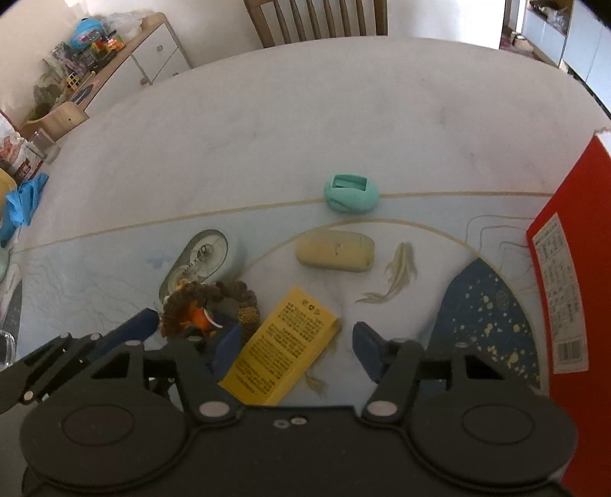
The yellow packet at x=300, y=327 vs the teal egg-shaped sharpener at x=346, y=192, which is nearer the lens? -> The yellow packet
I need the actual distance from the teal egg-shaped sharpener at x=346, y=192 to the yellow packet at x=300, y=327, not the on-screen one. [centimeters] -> Roughly 9.7 cm
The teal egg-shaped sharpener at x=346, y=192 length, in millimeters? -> Roughly 39 mm
